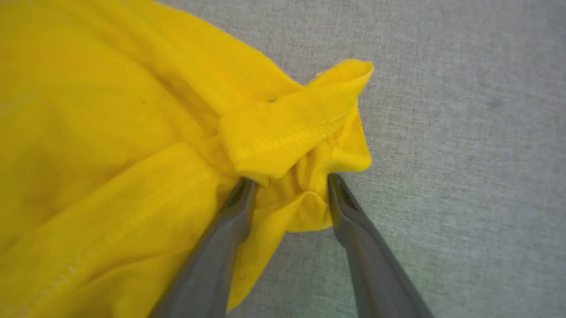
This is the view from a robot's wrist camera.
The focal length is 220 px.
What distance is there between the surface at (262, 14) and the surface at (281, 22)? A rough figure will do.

about 12 millimeters

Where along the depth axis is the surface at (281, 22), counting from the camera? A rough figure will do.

about 117 millimeters

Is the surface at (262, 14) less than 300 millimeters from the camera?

yes

